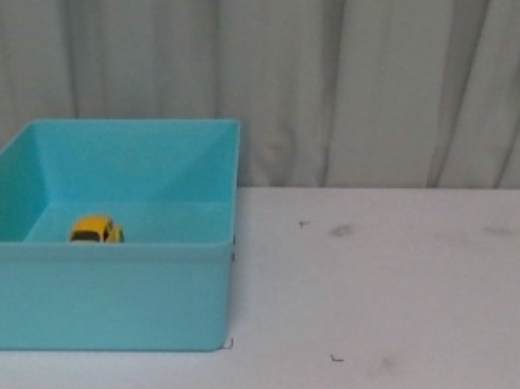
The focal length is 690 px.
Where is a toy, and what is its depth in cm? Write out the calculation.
Pixel: (95, 227)
Edge pixels: (71, 228), (121, 228)
Apparent size = 121 - 71 = 50 px
Real size ≈ 5.0 cm
Depth = focal length × real size / apparent size = 690 × 5.0 / 50 = 69.0 cm
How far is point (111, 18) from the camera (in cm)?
69.0
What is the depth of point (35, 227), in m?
0.735
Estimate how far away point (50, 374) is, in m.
0.531
